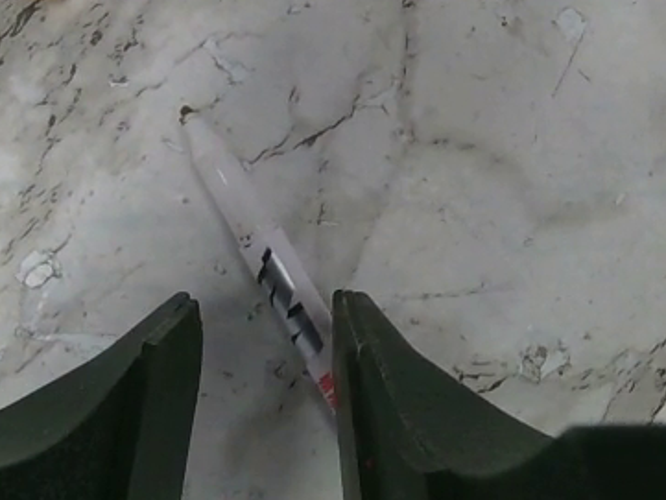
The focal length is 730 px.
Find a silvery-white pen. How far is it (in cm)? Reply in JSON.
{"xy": [270, 259], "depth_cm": 15.2}
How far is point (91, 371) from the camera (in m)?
0.098
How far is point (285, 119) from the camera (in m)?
0.156
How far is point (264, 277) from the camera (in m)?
0.153
